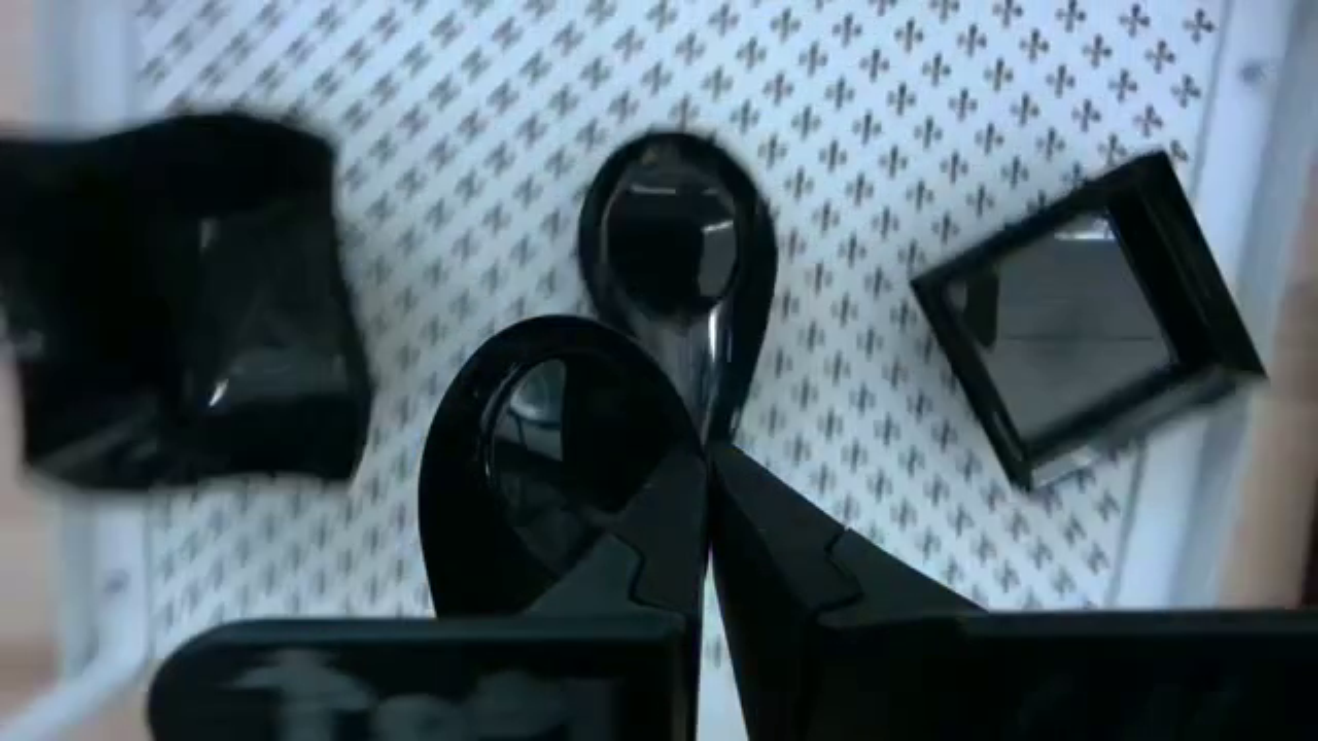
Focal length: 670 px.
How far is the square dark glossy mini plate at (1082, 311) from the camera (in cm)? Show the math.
True size ≈ 6.3 cm
Edges: (963, 386), (1211, 261)
Size in the image = √((1211 − 963)² + (386 − 261)²) = 278 px
Distance = focal length × true size ÷ size in the image = 670 × 6.3 ÷ 278 = 15.2 cm
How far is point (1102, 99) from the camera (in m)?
0.171
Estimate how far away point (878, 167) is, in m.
0.176
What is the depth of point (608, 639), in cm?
3.5
